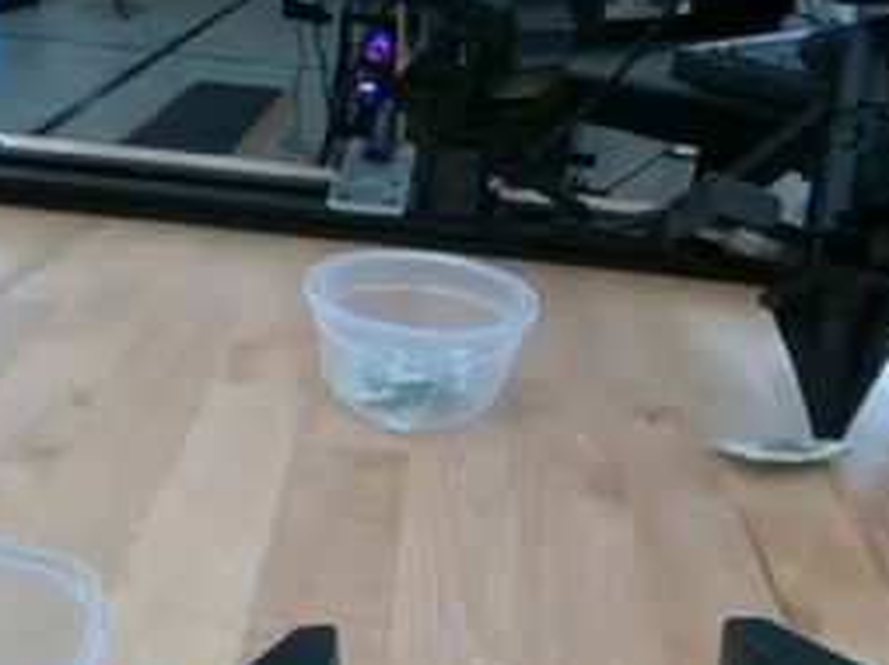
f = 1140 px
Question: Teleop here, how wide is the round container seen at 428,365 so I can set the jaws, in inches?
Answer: 3.5

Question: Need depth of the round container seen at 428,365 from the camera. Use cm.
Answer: 49.9

